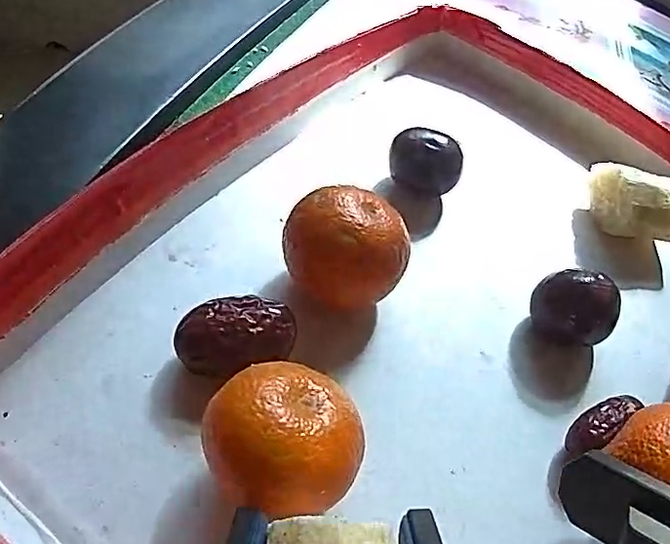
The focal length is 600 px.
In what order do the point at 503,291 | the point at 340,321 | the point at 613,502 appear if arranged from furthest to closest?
the point at 503,291
the point at 340,321
the point at 613,502

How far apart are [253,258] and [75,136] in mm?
90

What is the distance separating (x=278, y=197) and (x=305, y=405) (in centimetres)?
10.0

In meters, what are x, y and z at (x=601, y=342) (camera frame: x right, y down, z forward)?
(0.091, 0.022, 0.190)

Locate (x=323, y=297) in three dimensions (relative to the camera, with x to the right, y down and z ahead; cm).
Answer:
(-0.3, 0.7, 16.4)

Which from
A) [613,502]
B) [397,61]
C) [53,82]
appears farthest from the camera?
[397,61]

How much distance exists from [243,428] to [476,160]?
16.5cm

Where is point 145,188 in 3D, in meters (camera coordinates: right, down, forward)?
(-0.056, -0.026, 0.174)

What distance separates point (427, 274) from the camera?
0.194 m

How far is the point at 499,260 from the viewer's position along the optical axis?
20.5 centimetres

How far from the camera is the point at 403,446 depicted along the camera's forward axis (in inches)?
6.04

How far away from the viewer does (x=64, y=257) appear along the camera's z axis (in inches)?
6.14

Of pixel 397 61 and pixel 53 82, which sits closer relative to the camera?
pixel 53 82

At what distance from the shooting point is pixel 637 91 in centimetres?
33.8

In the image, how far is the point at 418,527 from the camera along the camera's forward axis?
0.102m

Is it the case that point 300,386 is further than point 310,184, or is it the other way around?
point 310,184

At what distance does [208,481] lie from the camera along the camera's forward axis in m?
0.139

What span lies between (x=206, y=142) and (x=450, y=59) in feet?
0.503

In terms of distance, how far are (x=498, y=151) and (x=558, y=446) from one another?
13.3 centimetres

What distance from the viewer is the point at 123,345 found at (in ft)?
0.522

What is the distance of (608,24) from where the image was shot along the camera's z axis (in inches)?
16.13

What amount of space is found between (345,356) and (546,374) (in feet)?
0.209

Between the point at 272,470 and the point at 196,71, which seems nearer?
the point at 272,470
